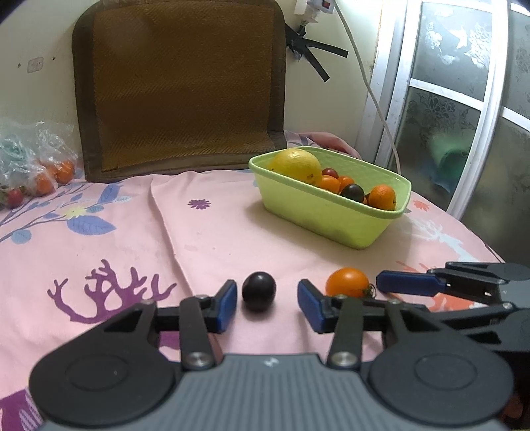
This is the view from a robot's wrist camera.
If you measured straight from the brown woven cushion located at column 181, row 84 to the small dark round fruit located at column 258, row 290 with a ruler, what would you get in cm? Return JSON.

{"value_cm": 35.9}

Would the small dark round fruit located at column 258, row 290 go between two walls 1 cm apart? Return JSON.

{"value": false}

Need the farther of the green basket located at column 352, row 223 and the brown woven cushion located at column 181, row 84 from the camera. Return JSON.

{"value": "brown woven cushion"}

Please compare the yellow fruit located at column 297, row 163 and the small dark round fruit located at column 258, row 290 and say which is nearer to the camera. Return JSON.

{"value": "small dark round fruit"}

